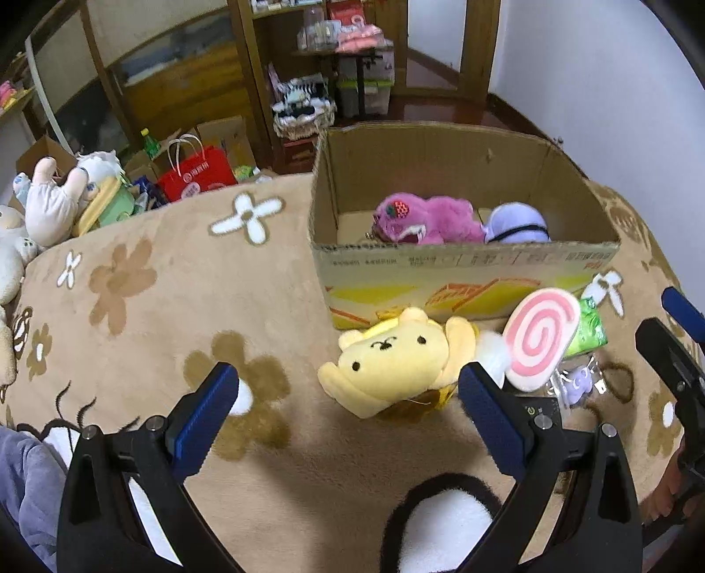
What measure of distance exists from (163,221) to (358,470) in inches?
15.64

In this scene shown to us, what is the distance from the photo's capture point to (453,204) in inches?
9.58

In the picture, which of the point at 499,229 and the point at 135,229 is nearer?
the point at 499,229

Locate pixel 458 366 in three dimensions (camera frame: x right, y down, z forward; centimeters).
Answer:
(7.3, 5.3, 16.8)

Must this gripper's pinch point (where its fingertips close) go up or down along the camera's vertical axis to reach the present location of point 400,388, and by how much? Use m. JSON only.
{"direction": "down", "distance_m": 0.030}

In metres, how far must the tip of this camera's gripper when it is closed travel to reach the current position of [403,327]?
0.067

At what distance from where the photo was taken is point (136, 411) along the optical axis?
0.632 feet

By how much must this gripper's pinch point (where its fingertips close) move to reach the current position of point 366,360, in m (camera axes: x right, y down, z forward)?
(0.012, 0.013, 0.045)

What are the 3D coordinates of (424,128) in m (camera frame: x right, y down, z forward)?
(0.068, -0.143, 0.207)

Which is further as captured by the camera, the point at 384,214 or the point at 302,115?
the point at 302,115

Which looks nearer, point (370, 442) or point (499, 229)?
point (370, 442)

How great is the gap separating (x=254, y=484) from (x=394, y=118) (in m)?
1.621

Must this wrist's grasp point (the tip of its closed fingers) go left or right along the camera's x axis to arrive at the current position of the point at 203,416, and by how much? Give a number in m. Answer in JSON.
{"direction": "left", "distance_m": 0.048}

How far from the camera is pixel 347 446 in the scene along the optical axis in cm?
18.2

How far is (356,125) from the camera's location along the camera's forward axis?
20.9cm

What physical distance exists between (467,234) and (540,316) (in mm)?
110

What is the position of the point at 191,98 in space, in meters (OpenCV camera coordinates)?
(-0.724, -0.876, 0.868)

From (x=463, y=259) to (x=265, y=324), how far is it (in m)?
0.177

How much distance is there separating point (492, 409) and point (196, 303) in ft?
0.904

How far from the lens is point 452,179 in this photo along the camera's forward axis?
0.254m

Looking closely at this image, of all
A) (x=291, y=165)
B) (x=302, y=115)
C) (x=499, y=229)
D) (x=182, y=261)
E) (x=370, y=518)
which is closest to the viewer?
(x=370, y=518)

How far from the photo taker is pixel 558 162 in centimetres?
19.5

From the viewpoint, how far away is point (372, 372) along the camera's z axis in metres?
0.170

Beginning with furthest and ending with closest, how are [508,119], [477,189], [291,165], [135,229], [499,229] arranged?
[508,119], [291,165], [135,229], [477,189], [499,229]

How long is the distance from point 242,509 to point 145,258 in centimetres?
32.6

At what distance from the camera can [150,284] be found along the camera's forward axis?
273 mm

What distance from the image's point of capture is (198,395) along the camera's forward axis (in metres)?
0.079
